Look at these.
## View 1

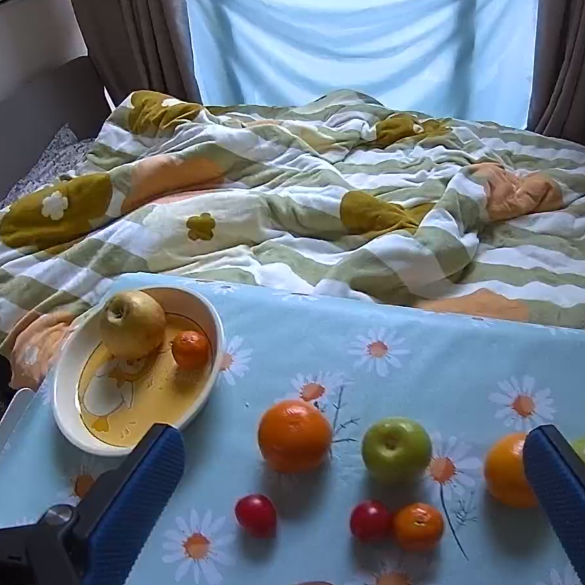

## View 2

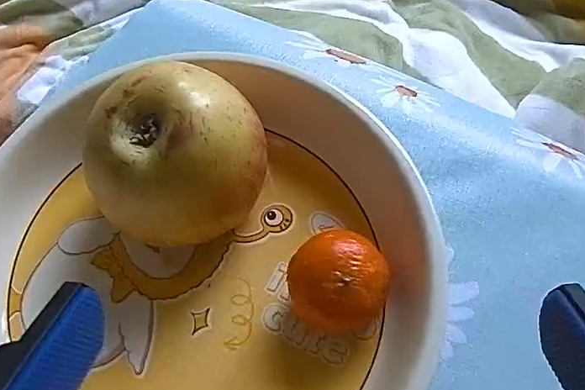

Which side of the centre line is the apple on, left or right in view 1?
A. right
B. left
A
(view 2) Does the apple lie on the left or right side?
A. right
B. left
B
